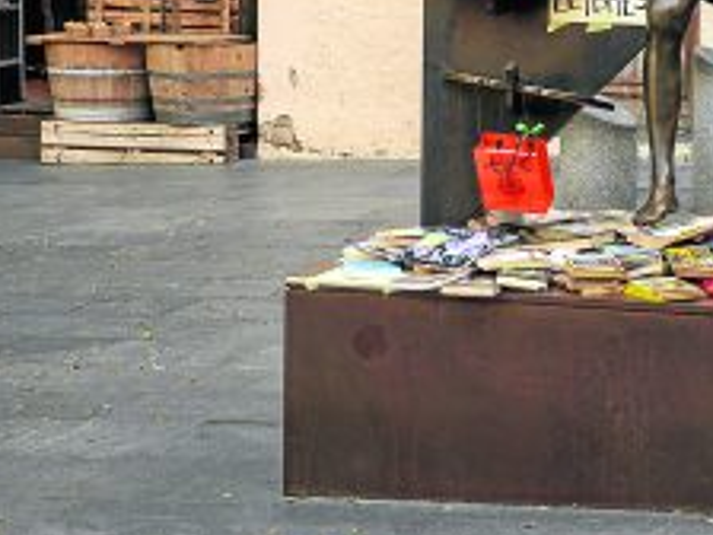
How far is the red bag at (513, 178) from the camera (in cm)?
687.9
